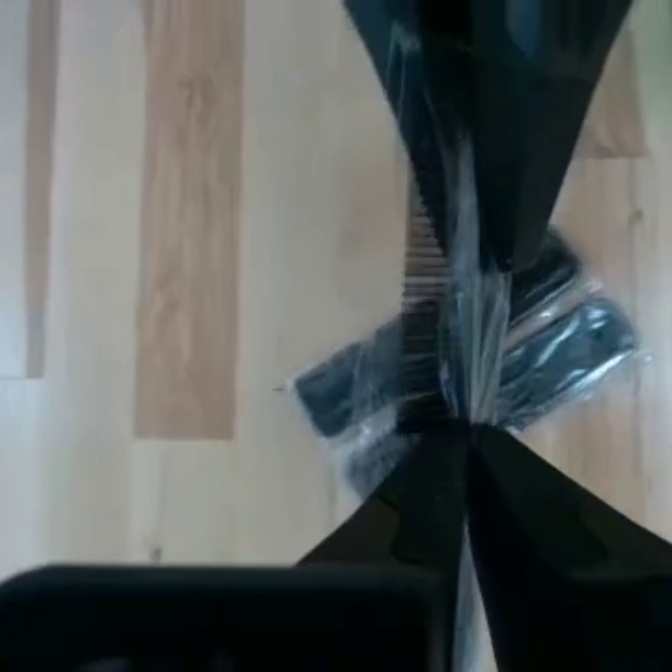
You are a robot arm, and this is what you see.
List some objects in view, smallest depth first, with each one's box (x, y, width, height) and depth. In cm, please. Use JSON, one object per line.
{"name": "black plastic part", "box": [497, 297, 140, 136], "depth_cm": 24.1}
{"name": "black plastic part", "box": [295, 233, 287, 206], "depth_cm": 25.1}

